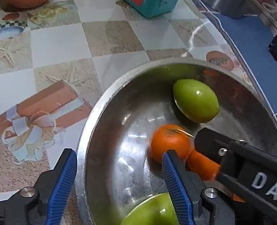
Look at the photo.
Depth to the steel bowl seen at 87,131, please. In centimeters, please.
It's 15.2 centimeters away.
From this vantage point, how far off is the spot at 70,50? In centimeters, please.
It's about 21.6 centimeters away.
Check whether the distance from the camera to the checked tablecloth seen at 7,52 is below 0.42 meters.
yes
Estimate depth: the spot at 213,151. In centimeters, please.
It's about 12.5 centimeters away.
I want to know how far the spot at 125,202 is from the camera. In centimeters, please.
The spot at 125,202 sits about 16.5 centimeters away.
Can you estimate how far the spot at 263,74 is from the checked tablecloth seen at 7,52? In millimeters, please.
Around 380 millimeters, point to point.
